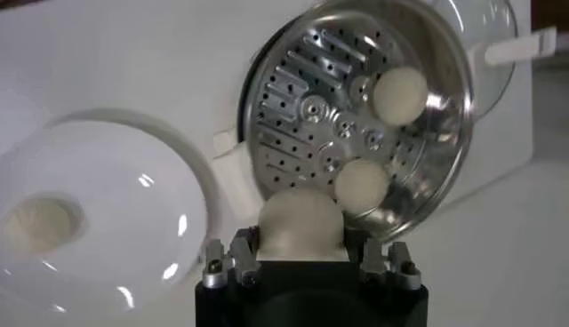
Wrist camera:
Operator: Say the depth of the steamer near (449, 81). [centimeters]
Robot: Depth: 39 centimeters.
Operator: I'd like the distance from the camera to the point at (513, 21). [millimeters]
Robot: 636 millimeters, roughly.
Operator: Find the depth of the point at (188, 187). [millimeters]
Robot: Depth: 487 millimeters.
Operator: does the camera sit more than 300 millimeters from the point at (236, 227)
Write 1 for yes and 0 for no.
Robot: 1
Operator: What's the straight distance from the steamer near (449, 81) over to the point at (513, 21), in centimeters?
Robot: About 43 centimeters, straight-line.
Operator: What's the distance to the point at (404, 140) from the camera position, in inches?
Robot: That's 17 inches.
